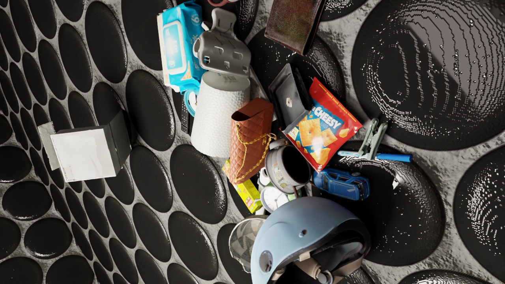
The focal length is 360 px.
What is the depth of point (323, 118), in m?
0.69
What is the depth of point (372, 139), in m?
0.63
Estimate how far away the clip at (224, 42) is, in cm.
76.8
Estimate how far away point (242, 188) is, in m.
0.91
